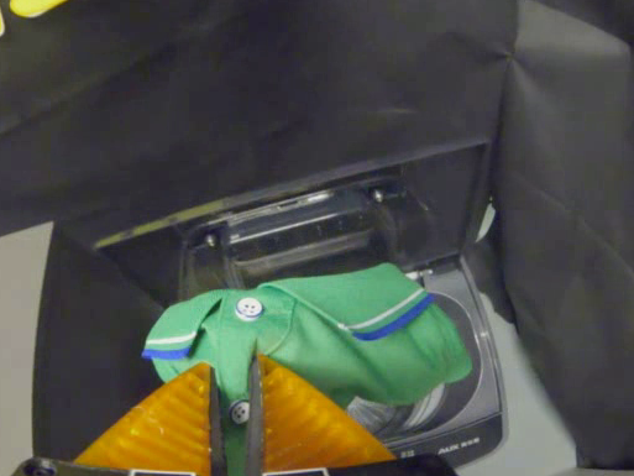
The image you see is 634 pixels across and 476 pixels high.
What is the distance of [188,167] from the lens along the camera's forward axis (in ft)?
2.436

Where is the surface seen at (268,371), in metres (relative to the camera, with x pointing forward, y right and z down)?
(0.130, -0.015, 0.053)

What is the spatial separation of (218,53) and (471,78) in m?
0.490

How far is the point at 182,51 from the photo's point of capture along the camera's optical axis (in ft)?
1.685

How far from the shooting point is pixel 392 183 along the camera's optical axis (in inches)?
13.13

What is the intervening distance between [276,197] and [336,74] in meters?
0.455

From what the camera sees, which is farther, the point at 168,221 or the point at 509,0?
the point at 509,0

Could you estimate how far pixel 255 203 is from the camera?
0.320 meters

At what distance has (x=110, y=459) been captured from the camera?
72mm

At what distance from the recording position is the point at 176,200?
817 mm

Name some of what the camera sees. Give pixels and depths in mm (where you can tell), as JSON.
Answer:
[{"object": "small top-loading washing machine", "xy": [452, 423]}, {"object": "pale grey floor strip", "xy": [539, 416]}, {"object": "green polo shirt", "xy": [329, 335], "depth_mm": 144}]

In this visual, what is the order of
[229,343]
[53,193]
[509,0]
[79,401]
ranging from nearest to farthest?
[229,343]
[79,401]
[509,0]
[53,193]

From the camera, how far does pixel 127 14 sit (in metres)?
0.415

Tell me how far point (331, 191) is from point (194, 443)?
26.2 centimetres

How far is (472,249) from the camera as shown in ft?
1.547

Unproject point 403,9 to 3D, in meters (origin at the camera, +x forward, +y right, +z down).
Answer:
(0.558, 0.169, -0.432)

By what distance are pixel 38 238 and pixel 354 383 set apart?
0.335 metres

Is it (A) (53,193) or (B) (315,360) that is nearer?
(B) (315,360)
